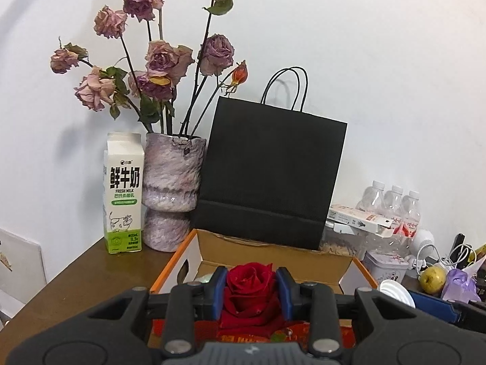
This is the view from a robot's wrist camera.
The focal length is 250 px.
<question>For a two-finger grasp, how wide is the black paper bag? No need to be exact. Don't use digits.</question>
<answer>Twenty-five centimetres</answer>
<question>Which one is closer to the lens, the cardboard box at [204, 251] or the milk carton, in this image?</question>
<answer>The milk carton</answer>
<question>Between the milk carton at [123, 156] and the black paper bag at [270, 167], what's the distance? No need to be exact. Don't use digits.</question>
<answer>Twenty-eight centimetres</answer>
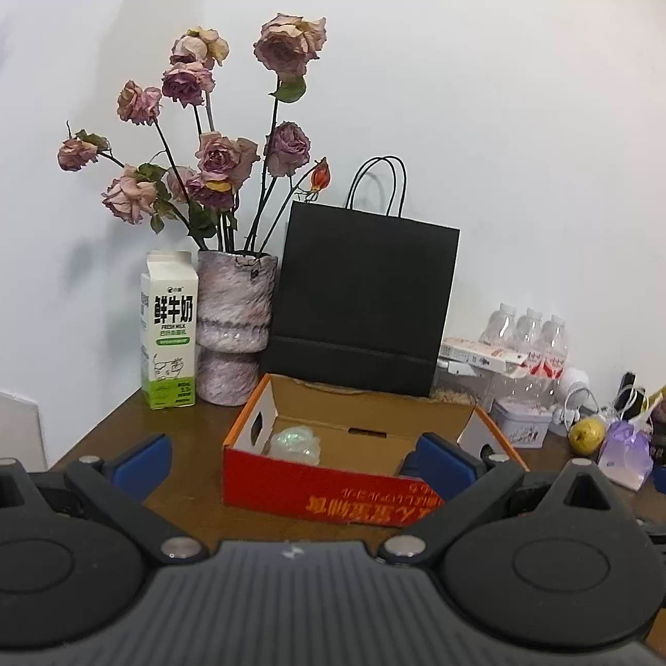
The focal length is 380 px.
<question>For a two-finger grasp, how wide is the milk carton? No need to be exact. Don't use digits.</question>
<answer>Eight centimetres</answer>
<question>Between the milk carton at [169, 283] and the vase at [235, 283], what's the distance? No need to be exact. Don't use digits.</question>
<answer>Ten centimetres</answer>
